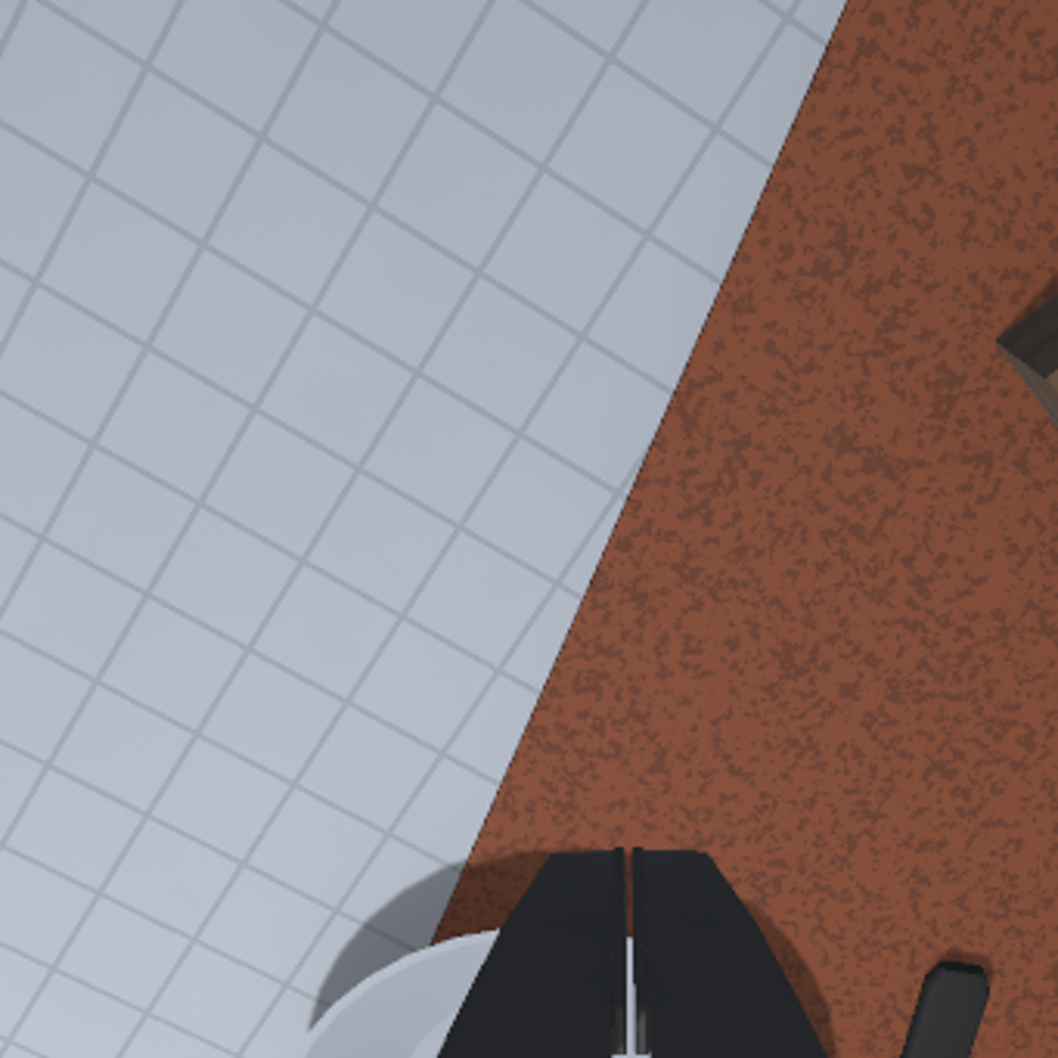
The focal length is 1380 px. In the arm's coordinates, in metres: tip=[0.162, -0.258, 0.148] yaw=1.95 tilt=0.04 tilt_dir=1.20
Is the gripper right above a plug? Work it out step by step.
Plug: pixel (941, 1034)
Spot straight below the gripper: (599, 377)
Gap right in the image ≈ 0.097 m
Gap up in the image ≈ -0.197 m
Image right, in the arm's axes = (cos(yaw), sin(yaw)) = (cos(1.95), sin(1.95)) = (-0.370, 0.929)
Image up, in the arm's axes = (-sin(yaw), cos(yaw)) = (-0.929, -0.370)
Move = gap right × image right + gap up × image up = 0.097 × (-0.370, 0.929) + (-0.197) × (-0.929, -0.370) = (0.147, 0.163) m
Goal = tip + move = (0.162, -0.258) + (0.147, 0.163) = (0.309, -0.095) m
Length of the move = √(0.147² + 0.163²) = 0.219 m
Lined up (within 0.02 m)? 0.219 ≥ 0.02, so no
